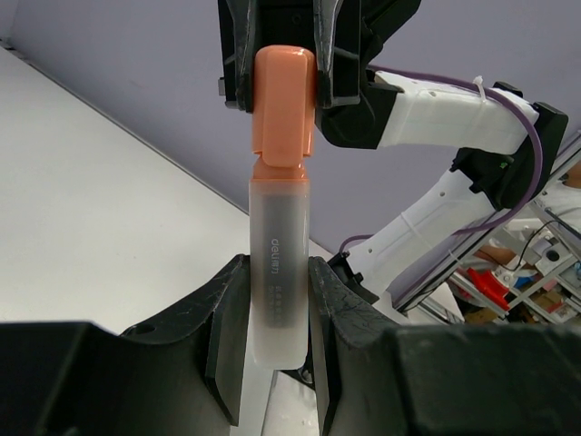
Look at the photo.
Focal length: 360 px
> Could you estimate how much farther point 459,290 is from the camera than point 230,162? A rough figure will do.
approx. 54 cm
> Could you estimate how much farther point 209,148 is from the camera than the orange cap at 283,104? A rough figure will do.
approx. 64 cm
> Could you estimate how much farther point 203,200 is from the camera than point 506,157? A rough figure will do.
approx. 30 cm
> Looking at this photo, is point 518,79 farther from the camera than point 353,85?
yes
